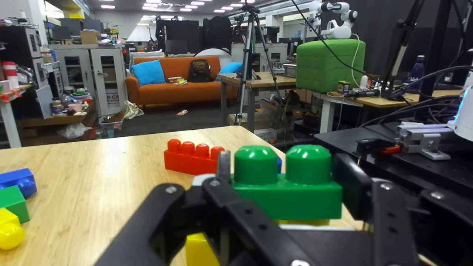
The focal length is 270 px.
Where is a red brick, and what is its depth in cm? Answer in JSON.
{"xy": [190, 161], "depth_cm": 52.3}
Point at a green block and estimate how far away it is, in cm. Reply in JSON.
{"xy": [288, 202], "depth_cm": 14.6}
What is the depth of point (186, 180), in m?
0.507
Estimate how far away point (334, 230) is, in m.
0.096
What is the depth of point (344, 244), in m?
0.089
